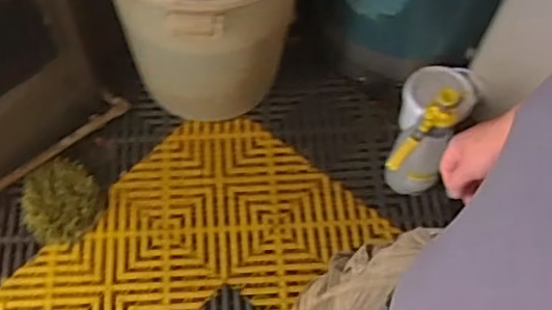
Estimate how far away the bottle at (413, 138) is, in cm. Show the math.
Endpoints: (443, 88), (409, 195)
Actual size ≈ 26.5 cm
Size in pixels = √((443 - 409)² + (195 - 88)²) = 112 px
Focal length ≈ 640 px
Distance from the camera = focal length · actual size / size in pixels = 640 · 26.5 / 112 = 151.4 cm
